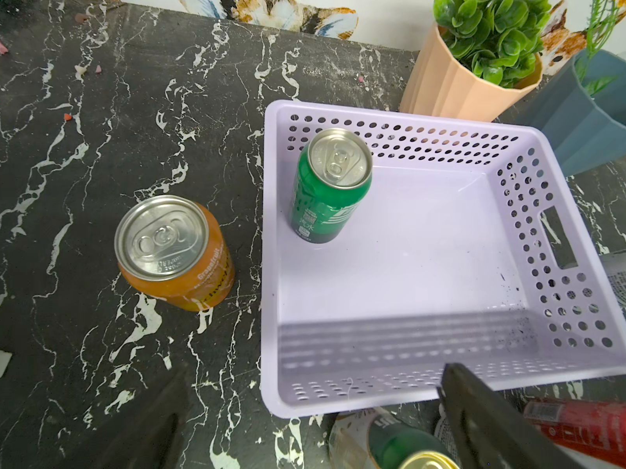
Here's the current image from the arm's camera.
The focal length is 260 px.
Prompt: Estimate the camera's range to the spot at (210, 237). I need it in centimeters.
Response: 17.5 cm

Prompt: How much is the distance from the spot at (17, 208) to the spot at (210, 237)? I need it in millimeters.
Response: 243 mm

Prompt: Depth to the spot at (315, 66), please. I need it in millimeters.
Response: 401 mm

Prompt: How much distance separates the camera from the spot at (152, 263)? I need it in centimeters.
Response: 16.2 cm

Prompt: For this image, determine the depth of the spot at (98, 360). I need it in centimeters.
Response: 23.7 cm

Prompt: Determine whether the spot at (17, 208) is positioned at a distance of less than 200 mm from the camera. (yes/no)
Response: no

